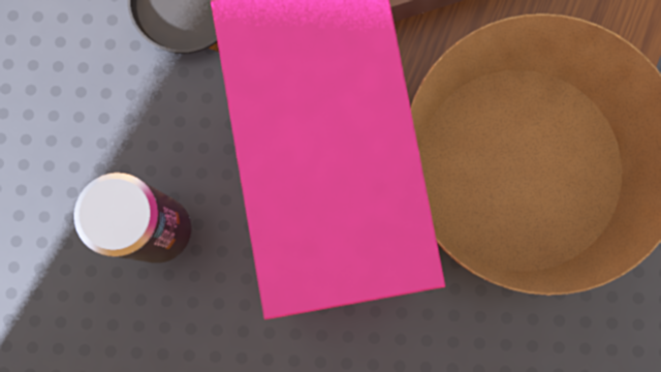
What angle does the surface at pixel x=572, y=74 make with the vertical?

about 15°

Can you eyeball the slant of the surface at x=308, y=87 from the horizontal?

about 0°

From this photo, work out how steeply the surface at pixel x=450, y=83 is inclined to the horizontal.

about 75°

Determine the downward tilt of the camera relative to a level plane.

about 83°

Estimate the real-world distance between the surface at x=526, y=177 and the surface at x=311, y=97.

about 26.9 cm

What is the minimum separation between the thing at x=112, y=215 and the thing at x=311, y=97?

about 6.3 cm

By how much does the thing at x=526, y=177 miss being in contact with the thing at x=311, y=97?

about 0.5 cm

